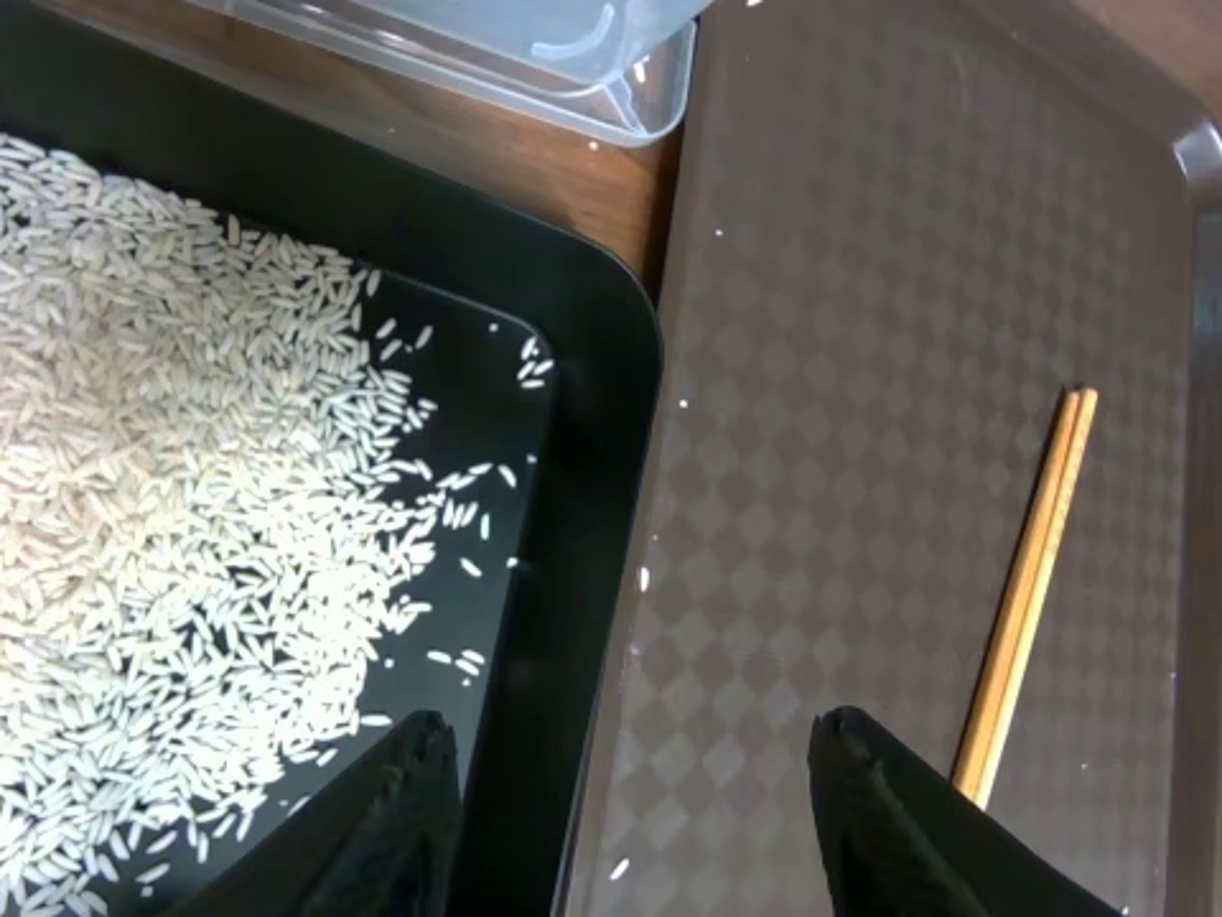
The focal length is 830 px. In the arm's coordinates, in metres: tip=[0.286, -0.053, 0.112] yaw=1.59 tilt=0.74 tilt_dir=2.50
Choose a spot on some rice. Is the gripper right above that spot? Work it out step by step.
Rice: at (120, 556)
Going straight down, the gripper lands at: (375, 642)
Error right in the image ≈ -0.055 m
Error up in the image ≈ 0.021 m
Image right, in the arm's axes = (cos(yaw), sin(yaw)) = (cos(1.59), sin(1.59)) = (-0.019, 1.000)
Image up, in the arm's axes = (-sin(yaw), cos(yaw)) = (-1.000, -0.019)
Move = error right * image right + error up * image up = -0.055 * (-0.019, 1.000) + 0.021 * (-1.000, -0.019) = (-0.020, -0.055) m
Target = tip + move = (0.286, -0.053) + (-0.020, -0.055) = (0.266, -0.108) m
Distance to move = sqrt((-0.020)^2 + (-0.055)^2) = 0.059 m
Lined up (within 0.02 m)? 0.059 >= 0.02, so no
